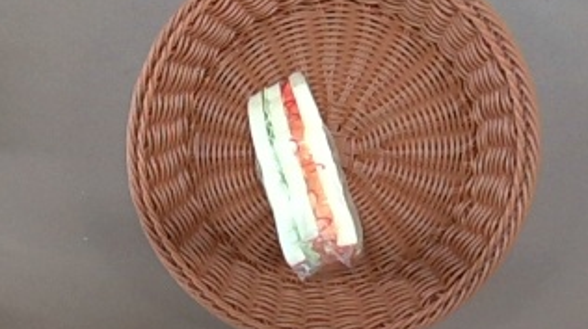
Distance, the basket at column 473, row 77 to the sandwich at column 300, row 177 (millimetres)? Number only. 157
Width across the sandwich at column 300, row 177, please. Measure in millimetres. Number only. 52
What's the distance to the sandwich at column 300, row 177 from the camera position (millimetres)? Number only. 478
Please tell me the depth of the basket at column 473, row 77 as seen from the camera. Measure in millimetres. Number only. 523
